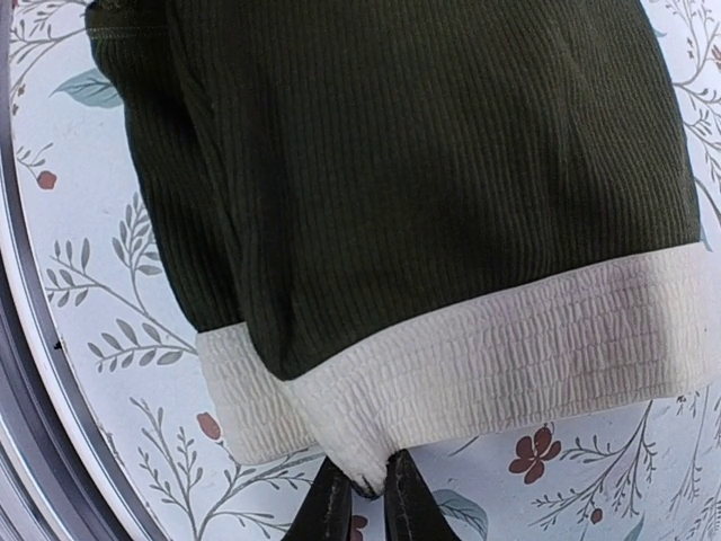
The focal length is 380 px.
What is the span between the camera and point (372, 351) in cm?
8.3

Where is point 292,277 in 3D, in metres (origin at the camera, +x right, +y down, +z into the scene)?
(-0.015, 0.002, 0.082)

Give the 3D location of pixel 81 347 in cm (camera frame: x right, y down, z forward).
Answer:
(-8.2, 2.3, 9.0)

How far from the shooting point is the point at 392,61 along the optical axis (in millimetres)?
81

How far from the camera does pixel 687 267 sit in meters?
0.07

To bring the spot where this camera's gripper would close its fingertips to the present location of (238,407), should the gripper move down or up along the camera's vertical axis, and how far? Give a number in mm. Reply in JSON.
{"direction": "up", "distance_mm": 18}

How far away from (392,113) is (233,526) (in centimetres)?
12.4

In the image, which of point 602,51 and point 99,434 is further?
point 99,434

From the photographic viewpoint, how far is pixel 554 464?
99 mm

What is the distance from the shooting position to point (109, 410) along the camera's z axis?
91 mm

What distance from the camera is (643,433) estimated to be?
0.10m

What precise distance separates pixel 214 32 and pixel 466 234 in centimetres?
7.6

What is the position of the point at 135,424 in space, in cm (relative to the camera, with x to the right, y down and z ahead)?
(-6.6, 4.5, 9.2)

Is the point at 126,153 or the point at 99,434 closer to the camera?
the point at 126,153

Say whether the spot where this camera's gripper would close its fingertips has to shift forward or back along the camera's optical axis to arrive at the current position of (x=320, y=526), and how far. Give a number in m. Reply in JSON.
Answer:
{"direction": "back", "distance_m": 0.034}

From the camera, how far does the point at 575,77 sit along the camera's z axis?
0.08m

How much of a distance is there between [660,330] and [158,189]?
0.403 feet

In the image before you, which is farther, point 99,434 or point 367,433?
point 99,434

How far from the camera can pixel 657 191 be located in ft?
0.24

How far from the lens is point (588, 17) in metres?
0.08

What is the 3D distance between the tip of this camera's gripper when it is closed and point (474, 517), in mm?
43

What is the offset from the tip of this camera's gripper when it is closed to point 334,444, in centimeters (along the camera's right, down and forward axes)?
(-0.8, -1.2, -1.2)

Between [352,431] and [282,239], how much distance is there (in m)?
0.05

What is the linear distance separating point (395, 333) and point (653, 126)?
0.287 ft

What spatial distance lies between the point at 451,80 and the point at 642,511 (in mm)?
171
